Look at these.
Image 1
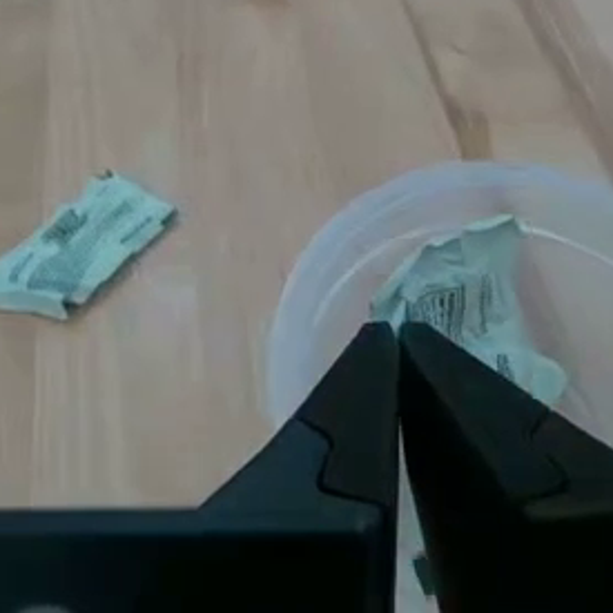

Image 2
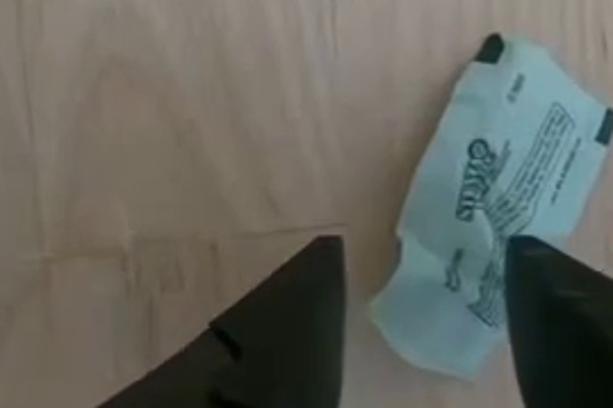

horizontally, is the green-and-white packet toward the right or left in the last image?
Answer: right
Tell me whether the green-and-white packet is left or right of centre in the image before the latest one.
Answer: left
